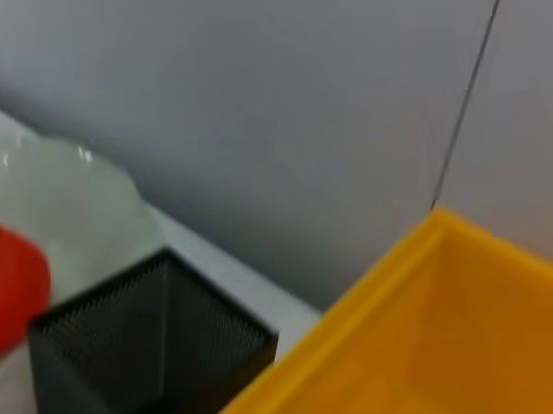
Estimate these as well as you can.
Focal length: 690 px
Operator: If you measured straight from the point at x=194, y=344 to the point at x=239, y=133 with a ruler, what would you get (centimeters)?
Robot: Roughly 17.4cm in a straight line.
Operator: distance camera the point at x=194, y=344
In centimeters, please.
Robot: The camera is 33.0cm from the point at x=194, y=344.
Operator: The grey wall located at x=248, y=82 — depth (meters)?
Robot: Maybe 0.436m.
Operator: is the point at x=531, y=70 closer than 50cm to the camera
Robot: Yes.
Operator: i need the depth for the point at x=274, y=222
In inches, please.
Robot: It's about 18.9in away.
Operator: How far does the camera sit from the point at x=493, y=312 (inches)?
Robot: 13.7in from the camera.
